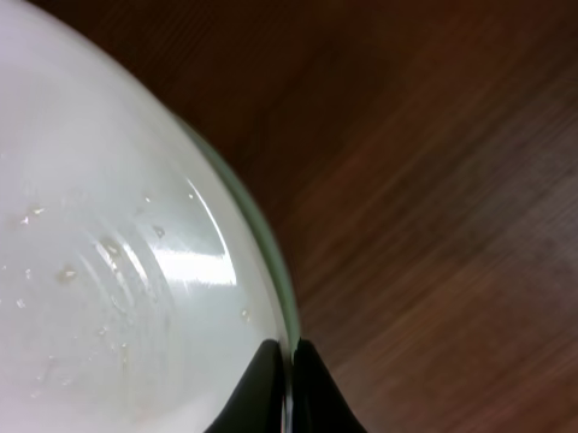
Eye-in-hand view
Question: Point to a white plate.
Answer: (63, 217)

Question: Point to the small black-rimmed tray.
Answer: No small black-rimmed tray in view

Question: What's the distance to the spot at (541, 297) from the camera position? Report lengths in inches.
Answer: 5.3 inches

